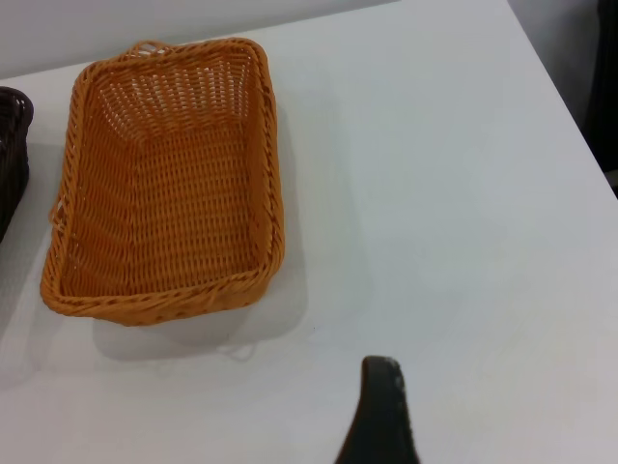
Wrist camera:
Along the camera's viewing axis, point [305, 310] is 52 centimetres out.
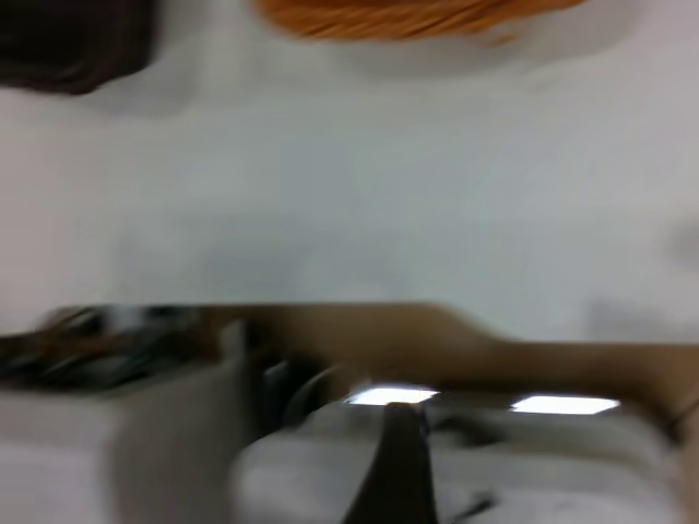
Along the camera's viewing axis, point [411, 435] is 11 centimetres out.
